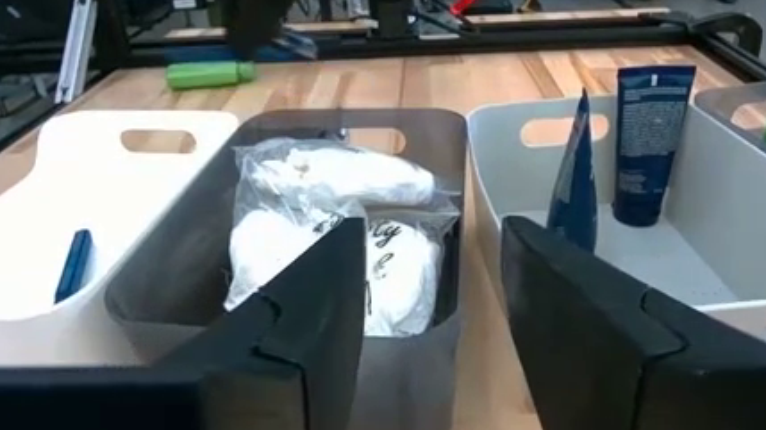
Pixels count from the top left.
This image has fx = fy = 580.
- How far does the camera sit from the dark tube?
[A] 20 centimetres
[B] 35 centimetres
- [B]
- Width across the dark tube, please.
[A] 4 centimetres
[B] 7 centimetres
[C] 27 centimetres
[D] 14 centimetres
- [A]
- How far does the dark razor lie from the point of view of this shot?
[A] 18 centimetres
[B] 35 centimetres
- [B]
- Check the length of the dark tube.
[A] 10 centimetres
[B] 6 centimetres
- [A]
